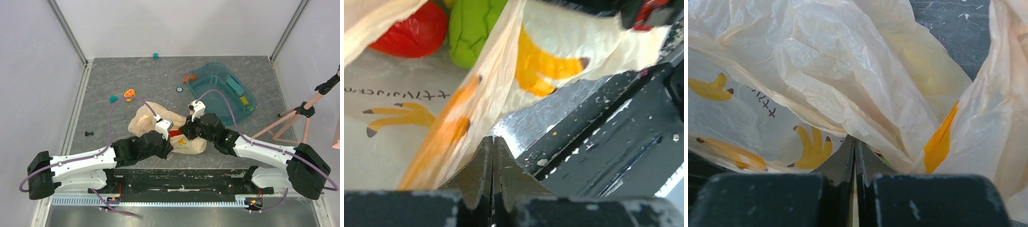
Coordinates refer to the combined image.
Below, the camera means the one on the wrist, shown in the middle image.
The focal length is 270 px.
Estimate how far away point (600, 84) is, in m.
0.300
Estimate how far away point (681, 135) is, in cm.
33.5
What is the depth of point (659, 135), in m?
0.323
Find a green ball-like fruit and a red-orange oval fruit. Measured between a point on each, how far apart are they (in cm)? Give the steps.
Green ball-like fruit: pixel (475, 22), depth ≈ 19.5 cm
Red-orange oval fruit: pixel (410, 28), depth ≈ 19.4 cm
Difference across the image ≈ 4.7 cm
Depth difference = 19.5 - 19.4 = 0.1 cm
Distance = sqrt(difference across the image^2 + depth difference^2) = sqrt(4.7^2 + 0.1^2) = 4.7 cm
